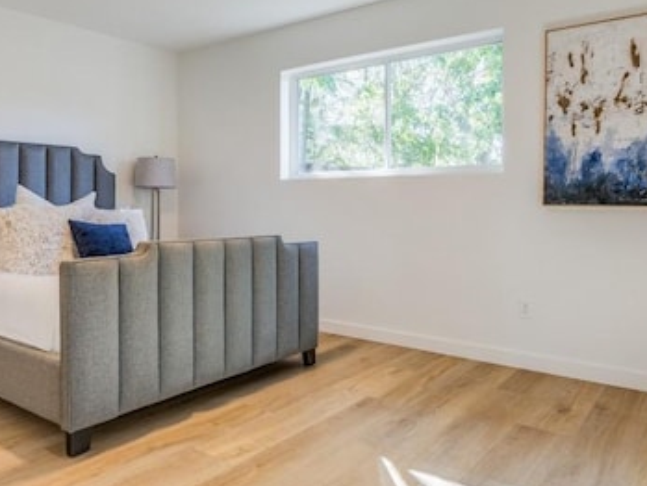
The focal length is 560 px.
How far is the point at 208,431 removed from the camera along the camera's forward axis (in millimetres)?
2477

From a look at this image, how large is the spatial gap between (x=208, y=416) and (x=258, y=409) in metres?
0.25

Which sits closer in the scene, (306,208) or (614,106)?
(614,106)

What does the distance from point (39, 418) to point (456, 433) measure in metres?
1.89

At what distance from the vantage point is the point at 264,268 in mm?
3083

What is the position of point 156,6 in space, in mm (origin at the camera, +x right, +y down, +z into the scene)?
(-1204, -1702, 3867)

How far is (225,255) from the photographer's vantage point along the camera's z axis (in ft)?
9.32

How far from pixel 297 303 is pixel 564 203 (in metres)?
1.62

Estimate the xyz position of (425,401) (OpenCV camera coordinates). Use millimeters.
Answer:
(504, 793, 2935)

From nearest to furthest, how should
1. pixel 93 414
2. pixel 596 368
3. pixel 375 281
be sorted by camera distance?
pixel 93 414 → pixel 596 368 → pixel 375 281

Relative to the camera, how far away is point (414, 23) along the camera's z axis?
378 cm

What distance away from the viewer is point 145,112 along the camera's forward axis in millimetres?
4934

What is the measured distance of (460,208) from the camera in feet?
12.1

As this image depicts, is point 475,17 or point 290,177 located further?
point 290,177

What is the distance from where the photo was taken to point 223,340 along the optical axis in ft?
9.40

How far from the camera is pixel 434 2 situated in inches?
145

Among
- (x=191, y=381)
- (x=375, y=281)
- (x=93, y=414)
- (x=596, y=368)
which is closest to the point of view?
(x=93, y=414)

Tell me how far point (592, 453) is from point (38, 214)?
310cm

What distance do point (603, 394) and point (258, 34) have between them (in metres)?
3.54

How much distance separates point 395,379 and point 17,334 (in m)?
1.99

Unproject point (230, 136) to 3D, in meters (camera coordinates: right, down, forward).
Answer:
(-0.82, -0.94, 4.83)

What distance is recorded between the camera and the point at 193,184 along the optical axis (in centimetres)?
515

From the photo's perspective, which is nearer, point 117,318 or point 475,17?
point 117,318
